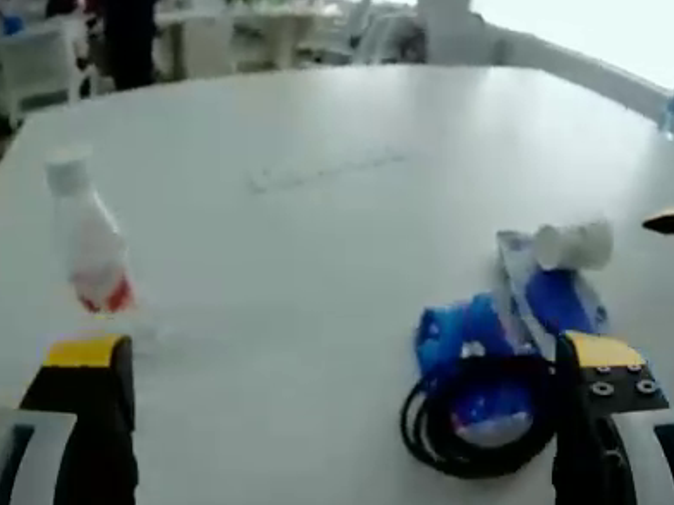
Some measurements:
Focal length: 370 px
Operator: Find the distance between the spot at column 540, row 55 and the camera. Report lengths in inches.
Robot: 77.5 in.
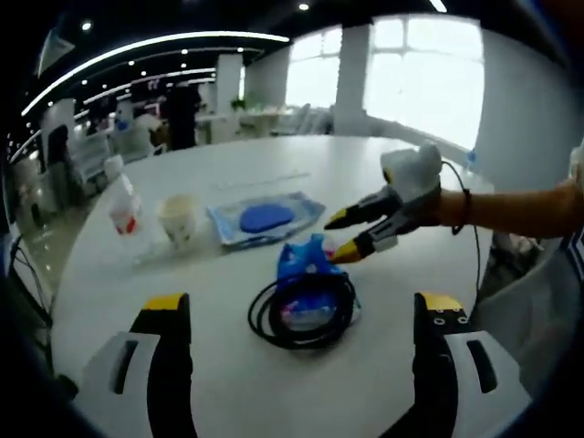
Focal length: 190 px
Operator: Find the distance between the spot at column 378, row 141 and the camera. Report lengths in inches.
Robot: 54.1 in.
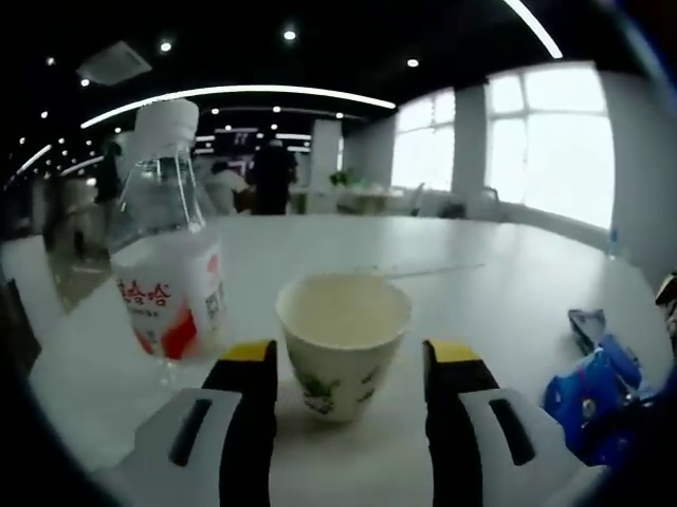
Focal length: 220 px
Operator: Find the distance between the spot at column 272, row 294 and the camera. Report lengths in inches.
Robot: 10.5 in.
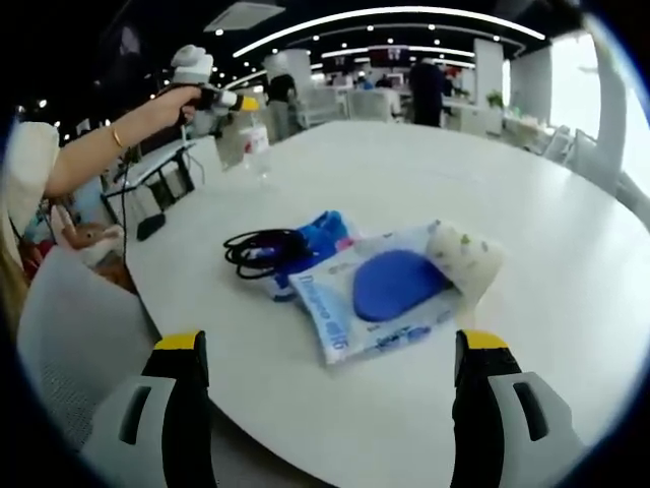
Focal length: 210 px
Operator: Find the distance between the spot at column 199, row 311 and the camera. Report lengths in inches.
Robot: 9.0 in.
